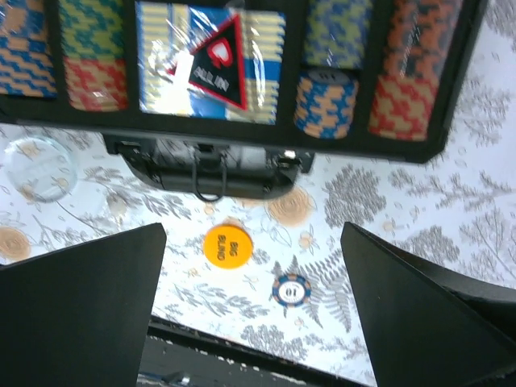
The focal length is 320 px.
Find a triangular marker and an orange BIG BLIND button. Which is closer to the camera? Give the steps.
Triangular marker: at (218, 72), depth ≈ 19.4 cm
Orange BIG BLIND button: at (228, 245), depth ≈ 31.2 cm
Compare the depths: 19.4 < 31.2
Closer: triangular marker
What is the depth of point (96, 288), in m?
0.085
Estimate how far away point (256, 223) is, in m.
0.305
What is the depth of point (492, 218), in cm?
29.2
